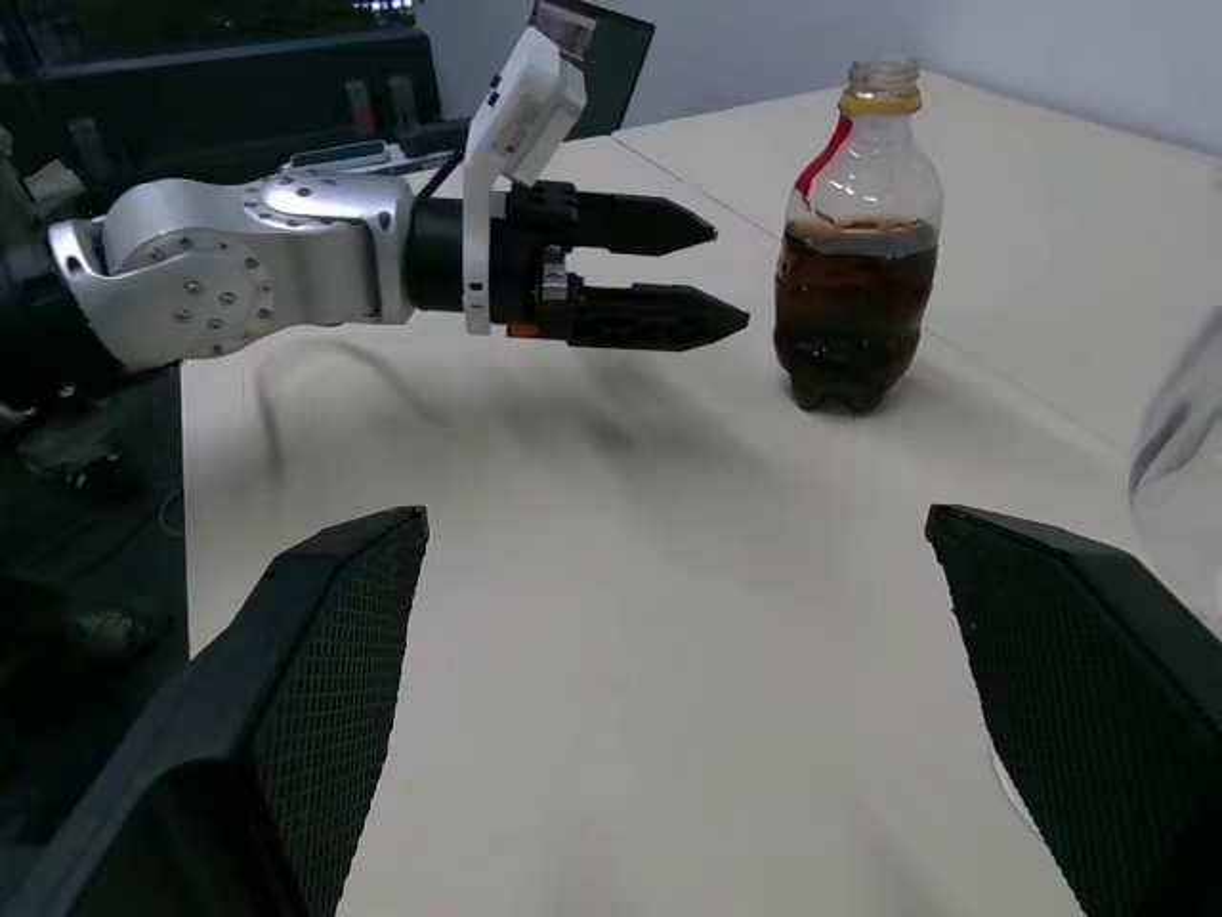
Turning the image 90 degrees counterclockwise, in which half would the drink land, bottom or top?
top

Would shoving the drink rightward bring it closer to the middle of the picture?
no

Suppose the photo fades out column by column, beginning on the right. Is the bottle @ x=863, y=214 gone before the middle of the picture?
yes

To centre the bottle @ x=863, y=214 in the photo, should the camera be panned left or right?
right

